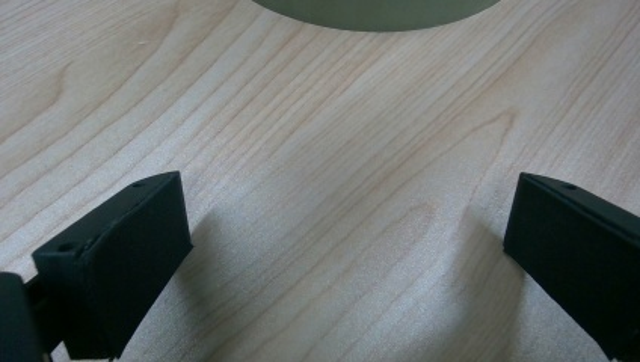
**Point (x=177, y=230) is how far from the camera? Use m.**
0.080 metres

**Am I right that point (x=559, y=187) is closer to the camera than point (x=480, y=281), or not?**
Yes

**please estimate depth for point (x=287, y=133)
Use m.**
0.112 metres

**Along the viewing direction, how far away is point (x=266, y=303)? Use m.**
0.090 metres

**Distance of point (x=426, y=340) from the lens? Use m.**
0.086 metres

**what depth is point (x=417, y=315) at
Use m.**
0.089 metres

